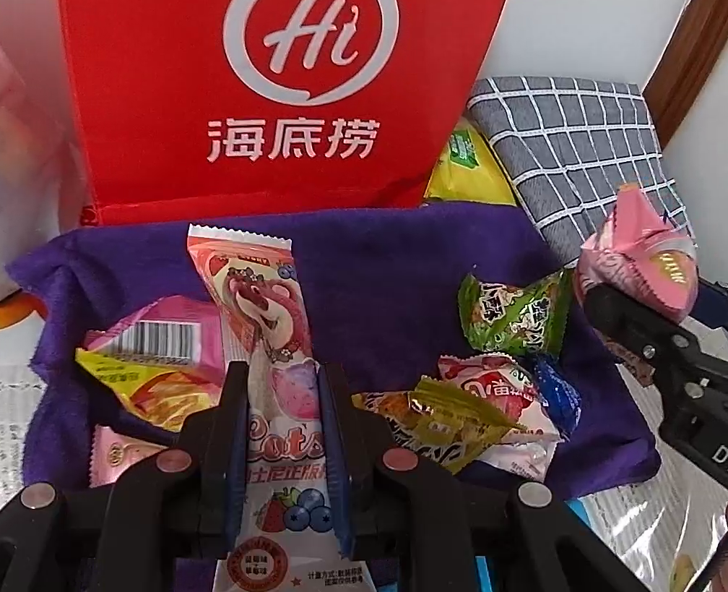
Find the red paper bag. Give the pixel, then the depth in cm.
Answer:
[291,0], 15.7 cm

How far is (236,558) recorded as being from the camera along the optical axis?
3.08 inches

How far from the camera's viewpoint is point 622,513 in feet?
0.801

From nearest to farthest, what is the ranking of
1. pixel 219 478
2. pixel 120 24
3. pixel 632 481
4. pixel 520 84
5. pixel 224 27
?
pixel 219 478 → pixel 120 24 → pixel 224 27 → pixel 632 481 → pixel 520 84

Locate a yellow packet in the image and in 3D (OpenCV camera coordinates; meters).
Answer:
[154,387], at (-0.080, 0.037, 0.157)

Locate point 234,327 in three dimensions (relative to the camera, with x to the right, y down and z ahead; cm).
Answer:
(-3.4, 0.9, 11.5)

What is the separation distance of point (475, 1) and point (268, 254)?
0.570ft

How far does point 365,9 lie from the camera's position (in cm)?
17.4

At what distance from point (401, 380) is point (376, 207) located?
0.115m

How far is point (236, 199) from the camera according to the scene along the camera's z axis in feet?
0.806

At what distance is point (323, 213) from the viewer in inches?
10.81

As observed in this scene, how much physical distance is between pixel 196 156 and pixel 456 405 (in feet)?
0.569

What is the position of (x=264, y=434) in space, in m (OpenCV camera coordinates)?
(-0.022, 0.032, 0.098)

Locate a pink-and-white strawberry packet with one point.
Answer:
[493,390]

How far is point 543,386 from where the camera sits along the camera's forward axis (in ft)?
0.805

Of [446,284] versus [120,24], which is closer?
[120,24]

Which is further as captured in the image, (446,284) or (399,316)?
(446,284)

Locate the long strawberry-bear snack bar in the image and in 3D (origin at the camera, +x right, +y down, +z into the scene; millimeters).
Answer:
[269, 340], at (-25, 12, 118)

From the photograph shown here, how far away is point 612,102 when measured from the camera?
1.400 ft

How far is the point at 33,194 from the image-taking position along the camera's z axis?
0.187 metres

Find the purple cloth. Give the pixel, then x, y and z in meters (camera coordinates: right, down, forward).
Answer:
(363,260), at (0.000, -0.023, 0.295)

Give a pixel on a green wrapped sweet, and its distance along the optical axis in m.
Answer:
(515, 318), 0.257 m

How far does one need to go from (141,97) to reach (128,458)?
0.165 m
